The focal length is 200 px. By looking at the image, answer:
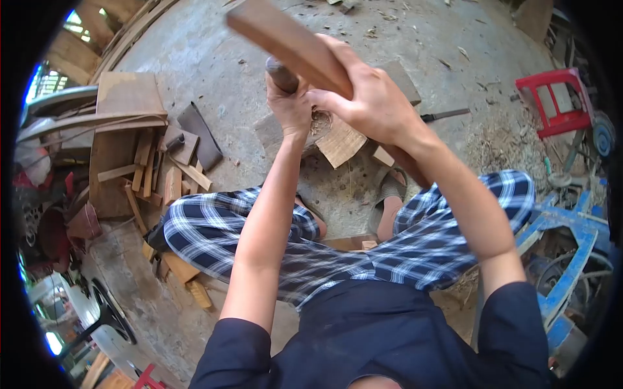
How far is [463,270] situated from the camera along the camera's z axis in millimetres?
327

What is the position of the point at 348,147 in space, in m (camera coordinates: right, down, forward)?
(0.077, -0.124, 0.486)

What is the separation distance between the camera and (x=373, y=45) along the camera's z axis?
559 mm

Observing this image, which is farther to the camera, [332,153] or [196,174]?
[196,174]

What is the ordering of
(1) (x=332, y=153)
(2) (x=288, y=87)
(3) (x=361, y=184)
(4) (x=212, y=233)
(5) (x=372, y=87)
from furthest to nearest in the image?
(3) (x=361, y=184)
(1) (x=332, y=153)
(4) (x=212, y=233)
(2) (x=288, y=87)
(5) (x=372, y=87)

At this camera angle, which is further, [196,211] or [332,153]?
[332,153]

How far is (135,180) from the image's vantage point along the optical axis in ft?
2.003

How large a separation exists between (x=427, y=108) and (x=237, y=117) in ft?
2.244

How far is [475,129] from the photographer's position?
581 millimetres

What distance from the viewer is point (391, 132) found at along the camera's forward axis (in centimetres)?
18.4

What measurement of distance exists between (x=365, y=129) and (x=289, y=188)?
0.156 metres

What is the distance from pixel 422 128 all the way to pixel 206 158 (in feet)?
2.299

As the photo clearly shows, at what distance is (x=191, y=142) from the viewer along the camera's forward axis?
62.7 centimetres

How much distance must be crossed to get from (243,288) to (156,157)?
82.0 cm

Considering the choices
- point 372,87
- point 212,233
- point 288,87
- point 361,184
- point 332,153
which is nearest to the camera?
point 372,87

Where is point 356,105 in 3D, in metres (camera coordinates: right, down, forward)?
(0.039, -0.091, 0.183)

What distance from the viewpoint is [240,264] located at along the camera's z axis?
25.2cm

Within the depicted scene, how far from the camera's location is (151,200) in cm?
67.4

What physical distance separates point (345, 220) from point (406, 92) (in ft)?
1.482

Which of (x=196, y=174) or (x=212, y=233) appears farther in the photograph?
(x=196, y=174)

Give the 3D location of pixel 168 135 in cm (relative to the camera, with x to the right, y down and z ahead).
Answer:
(-61.4, -25.4, 62.8)

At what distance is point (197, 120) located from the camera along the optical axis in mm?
629

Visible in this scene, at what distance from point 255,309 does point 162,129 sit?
85.2 centimetres
